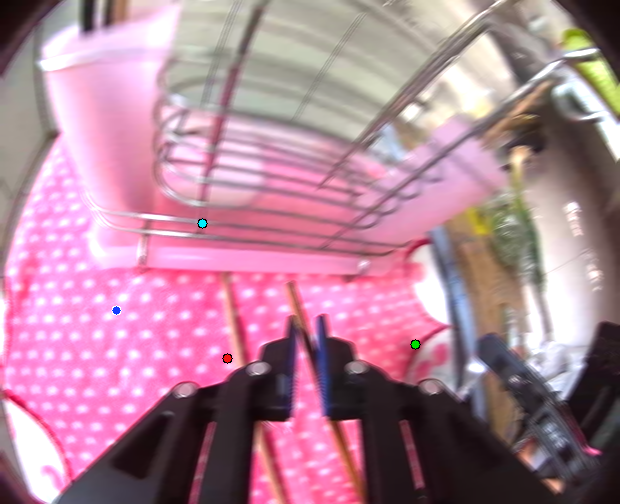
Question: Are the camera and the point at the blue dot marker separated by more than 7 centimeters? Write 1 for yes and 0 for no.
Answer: 1

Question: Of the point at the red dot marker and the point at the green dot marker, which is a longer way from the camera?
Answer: the point at the green dot marker

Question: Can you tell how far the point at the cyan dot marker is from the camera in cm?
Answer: roughly 14.0 centimeters

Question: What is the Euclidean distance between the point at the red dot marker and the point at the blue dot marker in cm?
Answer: roughly 9.4 centimeters

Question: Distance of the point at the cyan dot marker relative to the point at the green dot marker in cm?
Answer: roughly 24.5 centimeters

